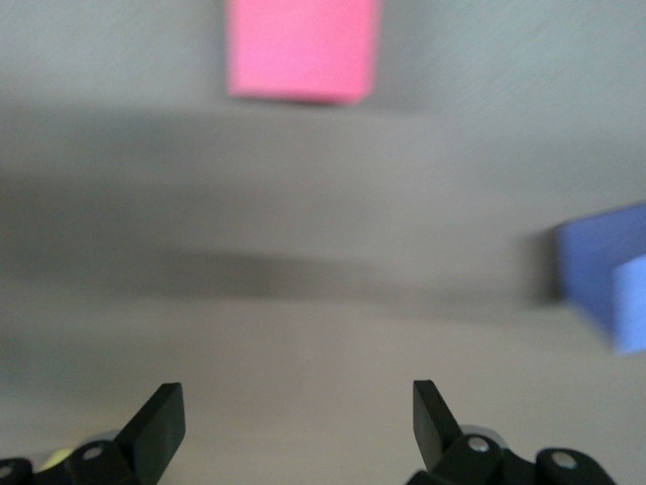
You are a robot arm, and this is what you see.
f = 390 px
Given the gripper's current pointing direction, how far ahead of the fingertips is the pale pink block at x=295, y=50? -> Along the gripper's pointing direction, the pale pink block at x=295, y=50 lies ahead of the fingertips by 0.022 m.
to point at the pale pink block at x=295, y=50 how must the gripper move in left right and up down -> Getting the TCP in line with the pale pink block at x=295, y=50 takes 0.002 m to the left and 0.143 m up.
